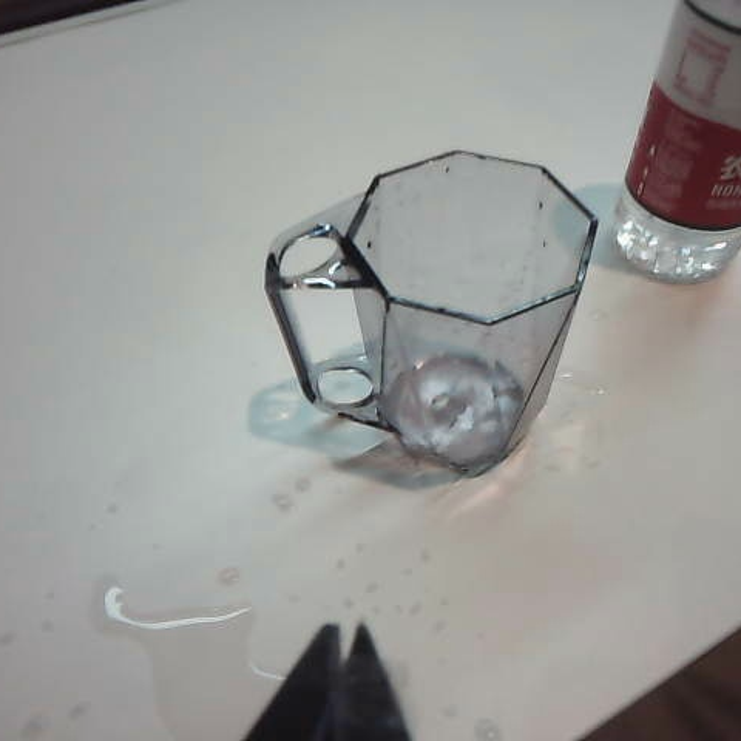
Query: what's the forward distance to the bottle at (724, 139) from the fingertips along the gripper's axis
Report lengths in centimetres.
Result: 23.8 cm
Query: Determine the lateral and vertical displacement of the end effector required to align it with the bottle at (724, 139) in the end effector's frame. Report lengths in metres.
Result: 0.136 m right and 0.022 m up
